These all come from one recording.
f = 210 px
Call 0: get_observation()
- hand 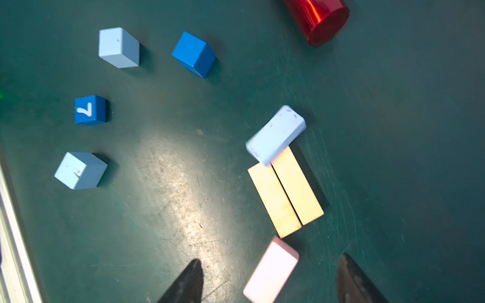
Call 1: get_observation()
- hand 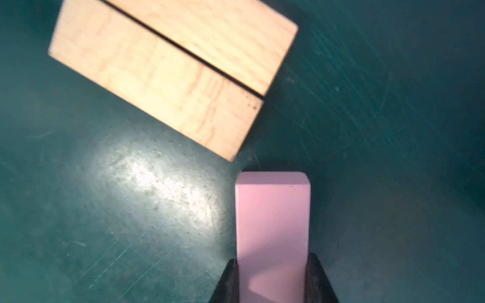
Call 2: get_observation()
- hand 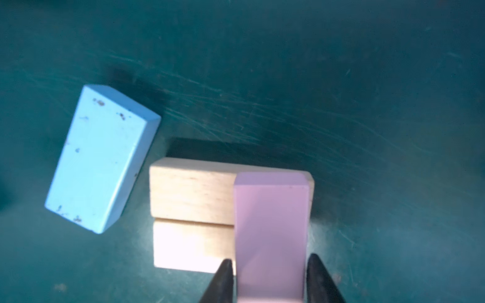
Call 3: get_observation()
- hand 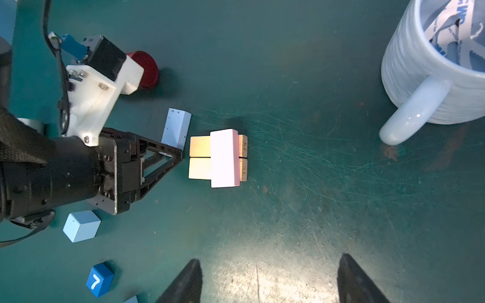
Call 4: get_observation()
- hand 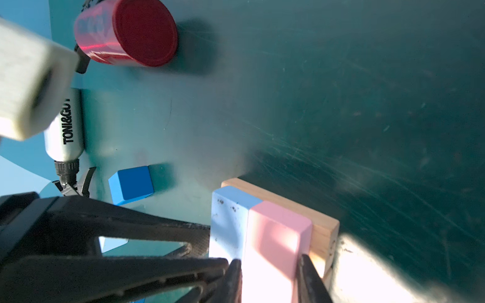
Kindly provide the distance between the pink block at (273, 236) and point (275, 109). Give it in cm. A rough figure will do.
Straight line: 7 centimetres.
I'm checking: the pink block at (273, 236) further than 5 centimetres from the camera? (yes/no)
Yes.
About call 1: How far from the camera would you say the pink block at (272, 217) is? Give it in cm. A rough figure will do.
The pink block at (272, 217) sits about 8 centimetres away.
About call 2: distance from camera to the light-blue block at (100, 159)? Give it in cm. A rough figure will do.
The camera is 10 centimetres from the light-blue block at (100, 159).
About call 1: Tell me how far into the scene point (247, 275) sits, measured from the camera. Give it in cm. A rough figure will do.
9 centimetres or so.
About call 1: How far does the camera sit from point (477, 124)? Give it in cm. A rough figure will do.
Around 8 centimetres.
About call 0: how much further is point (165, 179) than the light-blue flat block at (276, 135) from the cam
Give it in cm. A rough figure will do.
About 5 centimetres further away.
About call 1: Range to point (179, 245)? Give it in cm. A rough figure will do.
11 centimetres or so.
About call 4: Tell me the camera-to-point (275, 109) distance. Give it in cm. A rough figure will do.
The depth is 12 centimetres.
